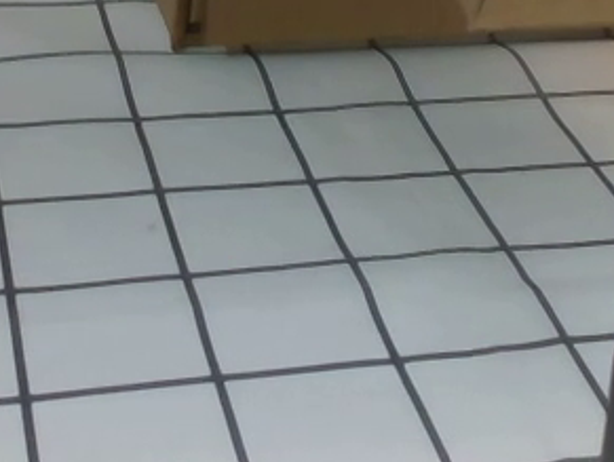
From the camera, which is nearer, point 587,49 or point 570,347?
point 570,347

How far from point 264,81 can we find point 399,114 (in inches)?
1.85

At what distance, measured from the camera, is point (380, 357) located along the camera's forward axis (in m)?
0.332

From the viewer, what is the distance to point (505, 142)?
0.420m

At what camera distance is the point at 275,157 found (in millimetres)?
396

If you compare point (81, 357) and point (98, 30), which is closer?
point (81, 357)

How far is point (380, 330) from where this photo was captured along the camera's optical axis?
13.43 inches

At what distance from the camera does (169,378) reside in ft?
1.037

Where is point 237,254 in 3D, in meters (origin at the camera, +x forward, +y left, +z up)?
(0.357, 0.019, -0.007)

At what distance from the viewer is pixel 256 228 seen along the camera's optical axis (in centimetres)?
36.7

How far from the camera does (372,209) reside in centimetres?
38.2

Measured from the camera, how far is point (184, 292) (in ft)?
1.120

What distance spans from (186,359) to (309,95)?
0.134 m

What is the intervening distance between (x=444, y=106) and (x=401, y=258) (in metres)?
0.086

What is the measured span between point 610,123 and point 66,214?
19.0 cm

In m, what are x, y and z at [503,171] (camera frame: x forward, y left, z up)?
(0.407, -0.062, 0.019)

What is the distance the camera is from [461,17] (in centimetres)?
45.7

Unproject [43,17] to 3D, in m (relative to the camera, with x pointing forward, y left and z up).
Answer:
(0.444, 0.093, 0.075)

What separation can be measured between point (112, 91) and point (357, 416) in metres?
0.153

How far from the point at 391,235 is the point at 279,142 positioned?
0.174 feet
